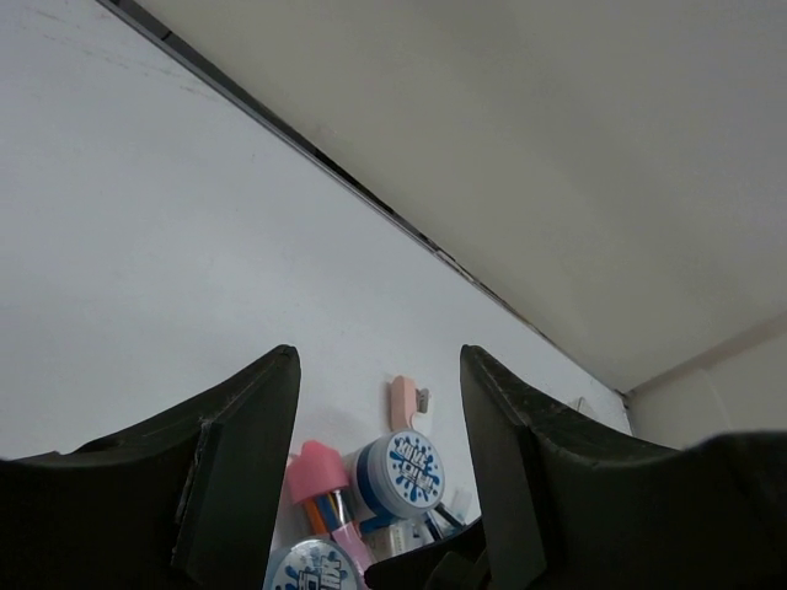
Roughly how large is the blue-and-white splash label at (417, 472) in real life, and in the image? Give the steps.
Physical span ≈ 5.7 cm
Edges: (397, 434), (434, 504)
Span in pixels = √((434 - 397)² + (504 - 434)²) = 79 px
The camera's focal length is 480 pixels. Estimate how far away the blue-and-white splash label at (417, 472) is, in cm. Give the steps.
Depth = focal length × physical span / span in pixels = 480 × 5.7 / 79 = 34.6 cm
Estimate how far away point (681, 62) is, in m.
0.54
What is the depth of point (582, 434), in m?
0.08
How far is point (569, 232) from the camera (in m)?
0.72
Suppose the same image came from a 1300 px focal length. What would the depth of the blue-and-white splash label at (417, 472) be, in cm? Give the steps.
Depth = focal length × physical span / span in pixels = 1300 × 5.7 / 79 = 93.8 cm
